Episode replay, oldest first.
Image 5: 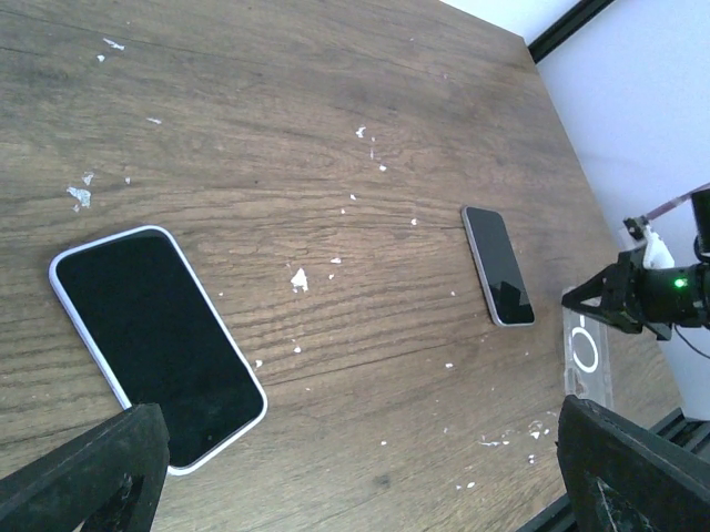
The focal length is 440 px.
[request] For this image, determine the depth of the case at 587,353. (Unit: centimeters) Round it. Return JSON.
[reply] {"answer_cm": 56}
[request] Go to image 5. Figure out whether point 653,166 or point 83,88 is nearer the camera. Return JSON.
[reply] {"answer": "point 83,88"}
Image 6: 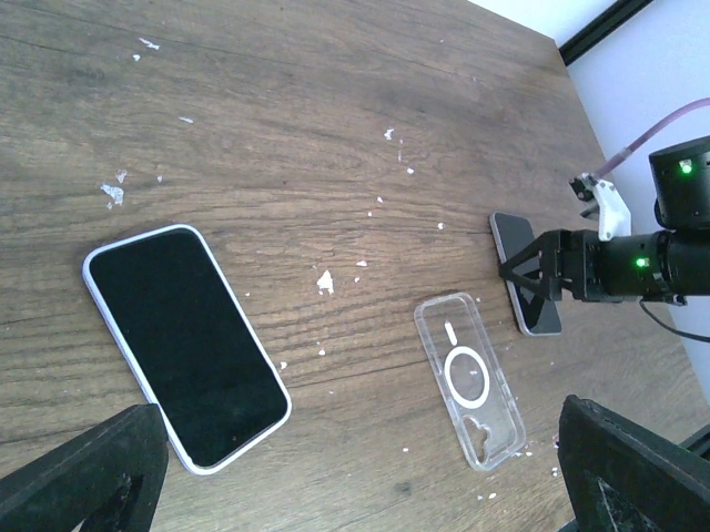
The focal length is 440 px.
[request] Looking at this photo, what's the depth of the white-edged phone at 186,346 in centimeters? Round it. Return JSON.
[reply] {"answer_cm": 27}
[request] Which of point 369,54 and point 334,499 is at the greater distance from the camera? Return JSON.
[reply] {"answer": "point 369,54"}
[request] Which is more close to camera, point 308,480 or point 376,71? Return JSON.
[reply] {"answer": "point 308,480"}
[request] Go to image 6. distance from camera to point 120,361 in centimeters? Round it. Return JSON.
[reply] {"answer_cm": 26}
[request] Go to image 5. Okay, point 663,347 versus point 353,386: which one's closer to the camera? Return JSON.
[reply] {"answer": "point 353,386"}
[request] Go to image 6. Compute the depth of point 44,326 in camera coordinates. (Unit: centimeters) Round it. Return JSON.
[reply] {"answer_cm": 24}
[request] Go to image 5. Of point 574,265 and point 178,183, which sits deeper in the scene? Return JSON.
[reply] {"answer": "point 574,265"}
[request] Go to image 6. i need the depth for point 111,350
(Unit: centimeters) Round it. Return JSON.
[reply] {"answer_cm": 26}
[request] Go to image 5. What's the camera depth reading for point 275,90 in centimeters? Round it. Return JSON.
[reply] {"answer_cm": 42}
